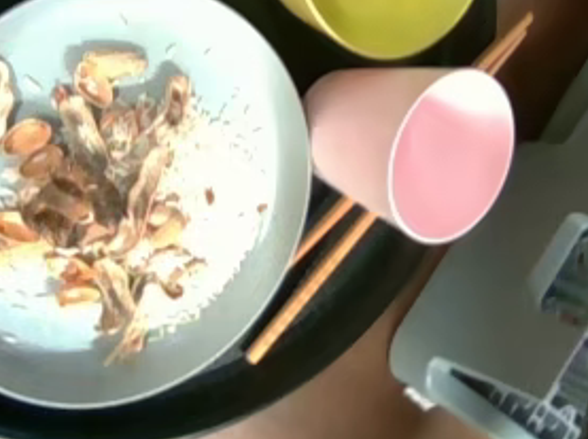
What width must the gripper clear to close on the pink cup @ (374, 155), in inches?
3.6 inches
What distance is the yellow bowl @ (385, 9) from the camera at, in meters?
0.338 meters
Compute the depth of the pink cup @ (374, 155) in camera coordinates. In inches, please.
11.6 inches
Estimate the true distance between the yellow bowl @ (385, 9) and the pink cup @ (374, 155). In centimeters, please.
8.7 centimeters
